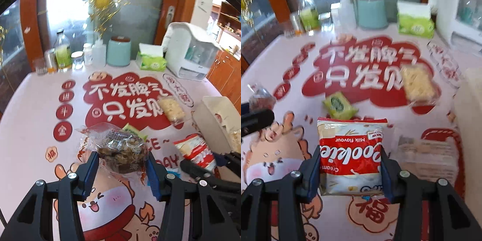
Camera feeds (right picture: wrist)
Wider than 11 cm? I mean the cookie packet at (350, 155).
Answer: no
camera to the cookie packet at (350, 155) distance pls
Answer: Depth: 9.9 cm.
